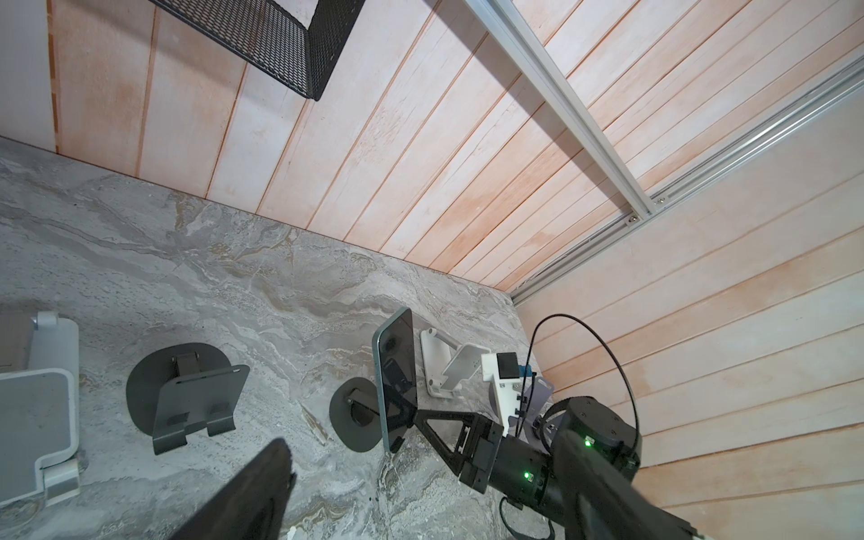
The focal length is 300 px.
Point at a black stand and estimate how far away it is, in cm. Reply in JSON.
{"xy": [184, 385], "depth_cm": 22.6}
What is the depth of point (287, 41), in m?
0.237
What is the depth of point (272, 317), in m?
0.387
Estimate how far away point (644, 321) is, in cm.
68.3
